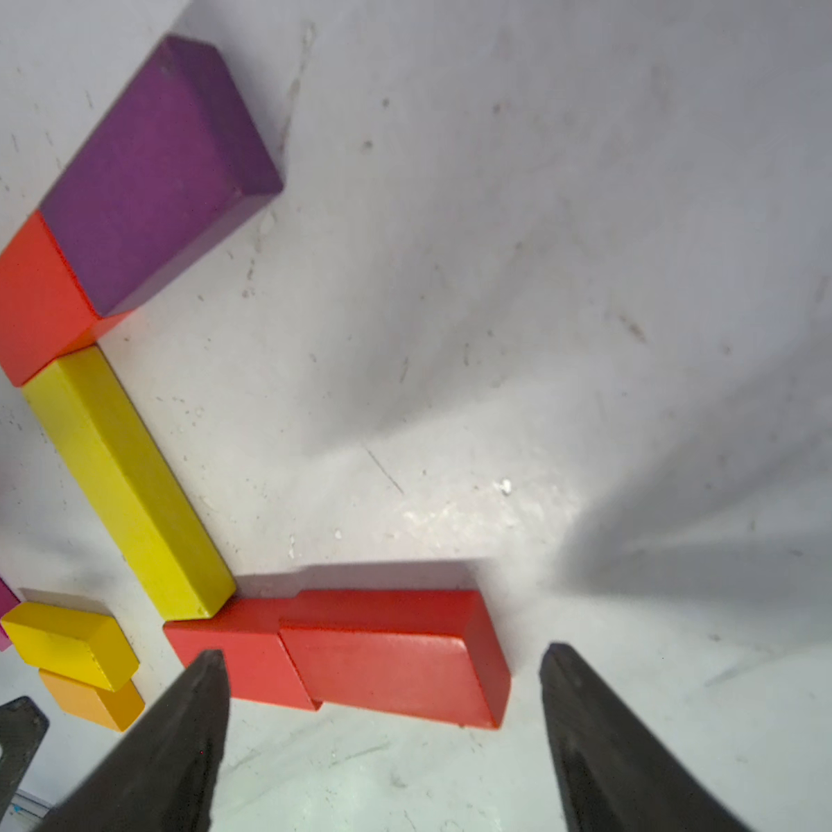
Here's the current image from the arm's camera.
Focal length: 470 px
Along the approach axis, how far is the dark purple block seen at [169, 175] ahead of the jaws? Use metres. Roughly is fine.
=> 0.04
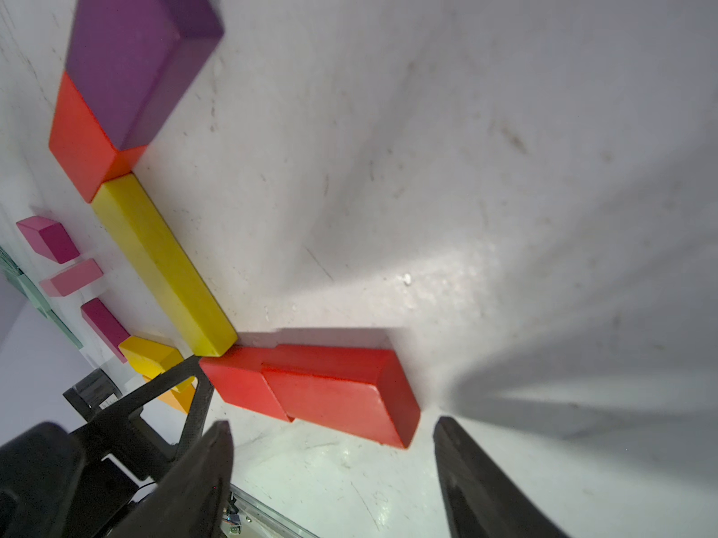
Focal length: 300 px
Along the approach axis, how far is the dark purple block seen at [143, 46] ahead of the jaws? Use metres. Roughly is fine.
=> 0.03
